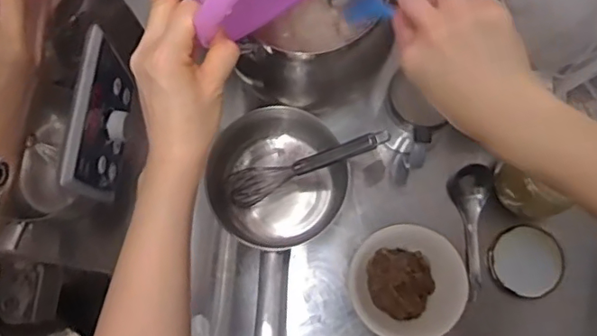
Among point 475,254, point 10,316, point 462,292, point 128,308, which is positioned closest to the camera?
point 128,308

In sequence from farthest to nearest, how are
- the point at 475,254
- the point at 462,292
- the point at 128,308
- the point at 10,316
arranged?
the point at 475,254
the point at 462,292
the point at 10,316
the point at 128,308

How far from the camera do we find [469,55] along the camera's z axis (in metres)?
0.390

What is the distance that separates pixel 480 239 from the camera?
680 millimetres

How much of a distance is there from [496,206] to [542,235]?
6.5 centimetres

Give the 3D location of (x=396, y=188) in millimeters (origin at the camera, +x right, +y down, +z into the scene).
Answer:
(124, 26, 723)

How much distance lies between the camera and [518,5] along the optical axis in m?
0.497

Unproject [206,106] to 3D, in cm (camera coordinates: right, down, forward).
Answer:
(-6.8, -4.6, 42.5)

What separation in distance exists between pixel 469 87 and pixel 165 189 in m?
0.225

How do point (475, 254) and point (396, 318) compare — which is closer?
point (396, 318)

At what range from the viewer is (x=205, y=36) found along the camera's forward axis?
0.414 metres

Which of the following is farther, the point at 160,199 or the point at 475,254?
the point at 475,254

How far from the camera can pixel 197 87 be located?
418 mm

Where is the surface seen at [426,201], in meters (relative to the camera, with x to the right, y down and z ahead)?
(0.161, 0.043, 0.722)

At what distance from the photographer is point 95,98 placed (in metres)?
0.453

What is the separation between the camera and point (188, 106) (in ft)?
1.361

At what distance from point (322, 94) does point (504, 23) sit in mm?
297

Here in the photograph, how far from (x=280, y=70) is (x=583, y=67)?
300 millimetres

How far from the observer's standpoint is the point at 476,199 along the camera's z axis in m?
0.672

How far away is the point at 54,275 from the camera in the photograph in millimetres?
449

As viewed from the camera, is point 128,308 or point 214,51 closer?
point 128,308

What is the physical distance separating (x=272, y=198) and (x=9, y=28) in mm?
364

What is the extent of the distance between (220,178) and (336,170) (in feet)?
0.461
